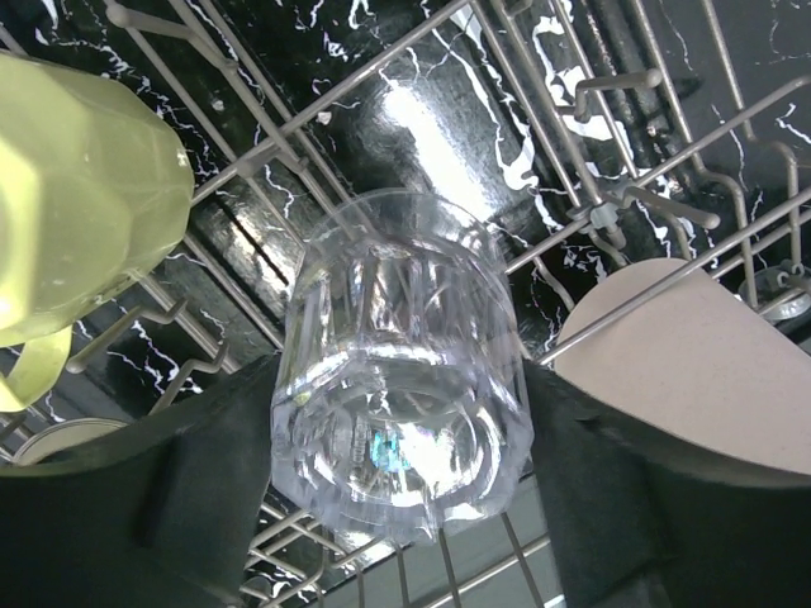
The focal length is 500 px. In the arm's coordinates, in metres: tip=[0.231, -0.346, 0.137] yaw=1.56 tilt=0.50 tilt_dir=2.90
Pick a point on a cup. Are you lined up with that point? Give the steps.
Cup: at (403, 427)
Spot straight below the gripper: (401, 372)
Offset right in the picture ~ -0.002 m
Offset up in the picture ~ -0.001 m
Picture right, in the arm's axes = (cos(yaw), sin(yaw)) = (cos(1.56), sin(1.56)) = (0.011, 1.000)
Picture up, in the arm's axes = (-sin(yaw), cos(yaw)) = (-1.000, 0.011)
Move = offset right * picture right + offset up * picture up = -0.002 * (0.011, 1.000) + (-0.001) * (-1.000, 0.011) = (0.001, -0.002) m
Target = tip + move = (0.231, -0.346) + (0.001, -0.002) = (0.232, -0.348) m
Distance to move = sqrt(0.001**2 + (-0.002)**2) = 0.002 m
Lined up (within 0.02 m)? 0.002 < 0.02, so yes
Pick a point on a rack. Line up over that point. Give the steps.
Rack: at (596, 208)
Spot straight below the gripper: (401, 372)
Offset right in the picture ~ 0.097 m
Offset up in the picture ~ 0.035 m
Picture right, in the arm's axes = (cos(yaw), sin(yaw)) = (cos(1.56), sin(1.56)) = (0.011, 1.000)
Picture up, in the arm's axes = (-sin(yaw), cos(yaw)) = (-1.000, 0.011)
Move = offset right * picture right + offset up * picture up = 0.097 * (0.011, 1.000) + 0.035 * (-1.000, 0.011) = (-0.034, 0.097) m
Target = tip + move = (0.231, -0.346) + (-0.034, 0.097) = (0.197, -0.249) m
Distance to move = sqrt((-0.034)**2 + 0.097**2) = 0.103 m
Lined up before moving (within 0.02 m)? 0.103 >= 0.02, so no
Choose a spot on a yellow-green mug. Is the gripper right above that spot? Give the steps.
Yellow-green mug: at (96, 177)
Spot straight below the gripper: (401, 372)
Offset right in the picture ~ -0.075 m
Offset up in the picture ~ 0.057 m
Picture right, in the arm's axes = (cos(yaw), sin(yaw)) = (cos(1.56), sin(1.56)) = (0.011, 1.000)
Picture up, in the arm's axes = (-sin(yaw), cos(yaw)) = (-1.000, 0.011)
Move = offset right * picture right + offset up * picture up = -0.075 * (0.011, 1.000) + 0.057 * (-1.000, 0.011) = (-0.058, -0.074) m
Target = tip + move = (0.231, -0.346) + (-0.058, -0.074) = (0.173, -0.420) m
Distance to move = sqrt((-0.058)**2 + (-0.074)**2) = 0.094 m
Lined up (within 0.02 m)? 0.094 >= 0.02, so no
